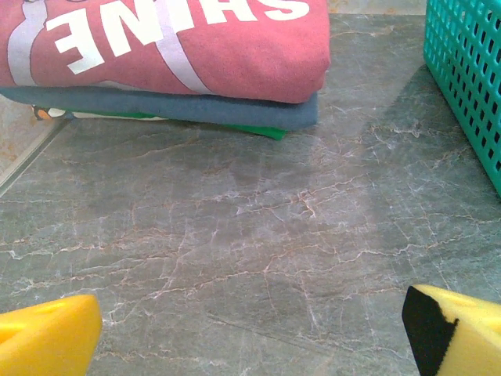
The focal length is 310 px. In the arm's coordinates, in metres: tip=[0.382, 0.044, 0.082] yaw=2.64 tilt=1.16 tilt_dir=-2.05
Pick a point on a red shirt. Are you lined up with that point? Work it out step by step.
Red shirt: pixel (196, 47)
Going straight down, the gripper lands at: (258, 357)
Offset right in the picture ≈ -0.027 m
Offset up in the picture ≈ 0.127 m
Picture right, in the arm's axes = (cos(yaw), sin(yaw)) = (cos(2.64), sin(2.64)) = (-0.877, 0.481)
Picture up, in the arm's axes = (-sin(yaw), cos(yaw)) = (-0.481, -0.877)
Move = offset right × picture right + offset up × picture up = -0.027 × (-0.877, 0.481) + 0.127 × (-0.481, -0.877) = (-0.037, -0.124) m
Goal = tip + move = (0.382, 0.044) + (-0.037, -0.124) = (0.345, -0.080) m
Distance to move = √((-0.037)² + (-0.124)²) = 0.129 m
Lined up (within 0.02 m)? 0.129 ≥ 0.02, so no
